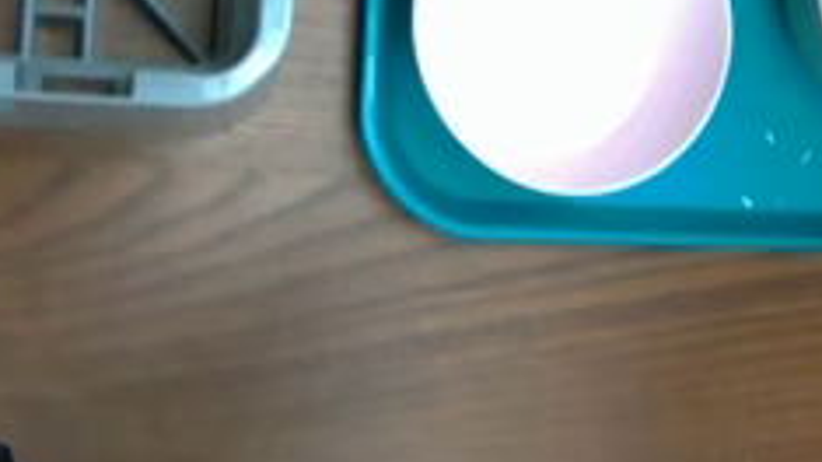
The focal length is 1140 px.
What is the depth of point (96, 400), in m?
0.39
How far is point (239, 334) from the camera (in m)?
0.41
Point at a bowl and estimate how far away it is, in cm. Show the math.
Pixel: (568, 8)
Edges: (414, 26), (732, 26)
Apparent size = 732 - 414 = 318 px
Physical size ≈ 11.9 cm
Distance from the camera = focal length × physical size / apparent size = 1140 × 11.9 / 318 = 42.7 cm
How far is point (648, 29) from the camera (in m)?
0.44
